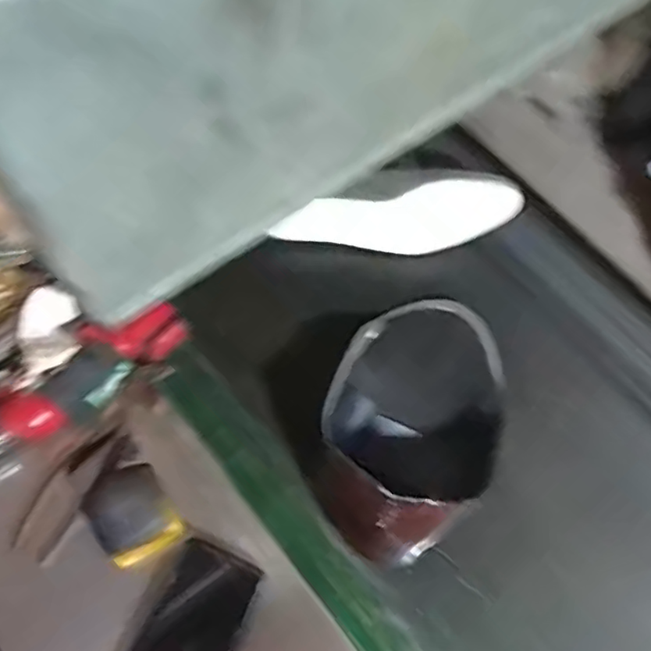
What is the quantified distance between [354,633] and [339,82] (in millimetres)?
538

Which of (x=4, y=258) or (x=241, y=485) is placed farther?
(x=4, y=258)

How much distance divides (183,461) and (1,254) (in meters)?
0.337

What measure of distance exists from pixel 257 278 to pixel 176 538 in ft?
1.114

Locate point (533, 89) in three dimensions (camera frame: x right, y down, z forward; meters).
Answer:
(0.275, -0.312, 0.815)

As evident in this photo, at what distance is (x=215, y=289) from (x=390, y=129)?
1.797ft

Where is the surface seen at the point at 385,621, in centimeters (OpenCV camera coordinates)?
(5.5, 27.4, 57.0)

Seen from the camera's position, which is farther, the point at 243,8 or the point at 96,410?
the point at 96,410

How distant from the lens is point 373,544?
1.673 ft

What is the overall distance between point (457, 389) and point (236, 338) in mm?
298

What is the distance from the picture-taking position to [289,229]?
73.4 cm

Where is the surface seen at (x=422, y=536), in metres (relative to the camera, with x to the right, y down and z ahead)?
(0.082, 0.179, 0.522)

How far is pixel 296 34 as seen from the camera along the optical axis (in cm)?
15.1

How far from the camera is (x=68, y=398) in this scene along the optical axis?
59.3cm

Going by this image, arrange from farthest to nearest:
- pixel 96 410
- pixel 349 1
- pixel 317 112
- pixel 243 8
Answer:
pixel 96 410 > pixel 317 112 > pixel 349 1 > pixel 243 8

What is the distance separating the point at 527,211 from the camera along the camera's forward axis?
712 millimetres

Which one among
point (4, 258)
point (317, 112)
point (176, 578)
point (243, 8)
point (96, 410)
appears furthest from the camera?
point (4, 258)

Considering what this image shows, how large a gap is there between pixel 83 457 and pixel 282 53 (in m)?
0.517

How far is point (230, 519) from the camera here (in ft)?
1.880

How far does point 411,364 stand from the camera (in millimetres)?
646

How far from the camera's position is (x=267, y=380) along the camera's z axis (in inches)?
32.83

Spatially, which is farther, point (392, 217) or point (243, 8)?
point (392, 217)

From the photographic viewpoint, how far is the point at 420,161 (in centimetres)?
74.1
